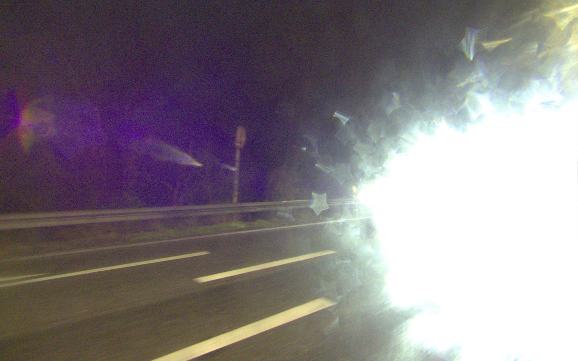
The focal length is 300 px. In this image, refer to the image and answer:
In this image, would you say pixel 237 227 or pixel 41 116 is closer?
pixel 237 227

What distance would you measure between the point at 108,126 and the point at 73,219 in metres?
10.3

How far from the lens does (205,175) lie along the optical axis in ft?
45.1

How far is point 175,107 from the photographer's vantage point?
12.6m

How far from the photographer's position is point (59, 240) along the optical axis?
7242 mm

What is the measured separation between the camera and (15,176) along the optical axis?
11004mm

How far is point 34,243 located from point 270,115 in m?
15.9

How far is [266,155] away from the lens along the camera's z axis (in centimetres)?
2095

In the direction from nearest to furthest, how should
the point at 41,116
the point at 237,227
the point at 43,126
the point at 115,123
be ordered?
the point at 237,227
the point at 43,126
the point at 41,116
the point at 115,123

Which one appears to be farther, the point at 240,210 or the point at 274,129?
the point at 274,129

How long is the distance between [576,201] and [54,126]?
24.1 metres

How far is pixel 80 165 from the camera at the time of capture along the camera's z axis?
37.3ft

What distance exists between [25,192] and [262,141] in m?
13.9

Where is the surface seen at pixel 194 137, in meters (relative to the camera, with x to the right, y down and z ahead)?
(-4.56, -1.90, 15.01)

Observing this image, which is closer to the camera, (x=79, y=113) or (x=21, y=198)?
(x=21, y=198)

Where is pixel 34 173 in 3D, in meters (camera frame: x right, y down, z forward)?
(-8.71, -0.13, 10.38)

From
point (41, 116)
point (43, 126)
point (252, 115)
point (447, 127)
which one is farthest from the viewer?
point (447, 127)

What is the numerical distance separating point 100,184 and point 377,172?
18.2 metres

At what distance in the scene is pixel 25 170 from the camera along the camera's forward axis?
12193mm

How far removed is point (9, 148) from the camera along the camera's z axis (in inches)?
517

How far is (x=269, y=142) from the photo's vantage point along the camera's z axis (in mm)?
21717

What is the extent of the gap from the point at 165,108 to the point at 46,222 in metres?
8.41

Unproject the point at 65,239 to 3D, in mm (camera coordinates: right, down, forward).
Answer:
(-5348, 1475, 7277)
